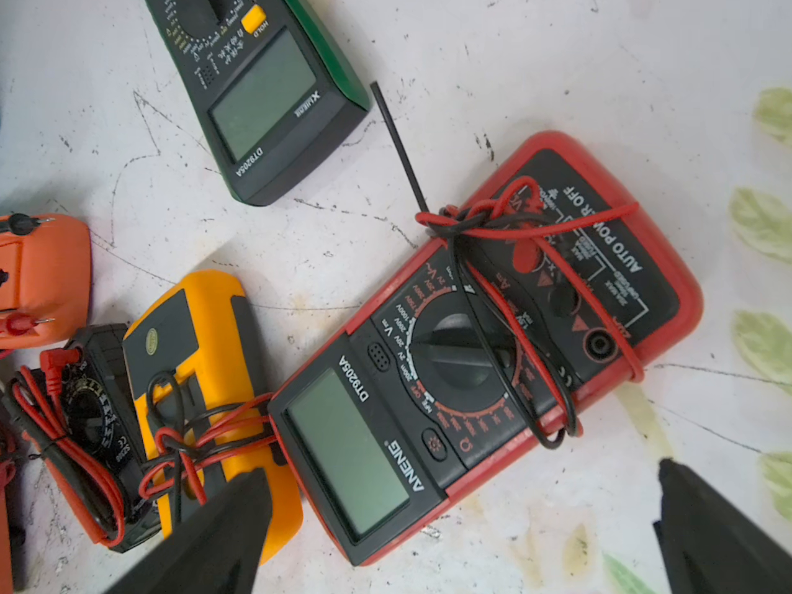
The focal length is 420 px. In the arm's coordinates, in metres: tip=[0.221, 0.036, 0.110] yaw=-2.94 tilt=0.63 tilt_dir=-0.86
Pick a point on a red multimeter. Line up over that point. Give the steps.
Red multimeter: at (479, 341)
Going straight down, the gripper lands at: (514, 416)
Offset right in the image ≈ -0.012 m
Offset up in the image ≈ 0.026 m
Image right, in the arm's axes = (cos(yaw), sin(yaw)) = (cos(-2.94), sin(-2.94)) = (-0.980, -0.200)
Image up, in the arm's axes = (-sin(yaw), cos(yaw)) = (0.200, -0.980)
Move = offset right × image right + offset up × image up = -0.012 × (-0.980, -0.200) + 0.026 × (0.200, -0.980) = (0.017, -0.023) m
New position = tip + move = (0.221, 0.036) + (0.017, -0.023) = (0.238, 0.013) m
Length of the move = √(0.017² + (-0.023)²) = 0.029 m
Already lined up (within 0.02 m)? 0.029 ≥ 0.02, so no
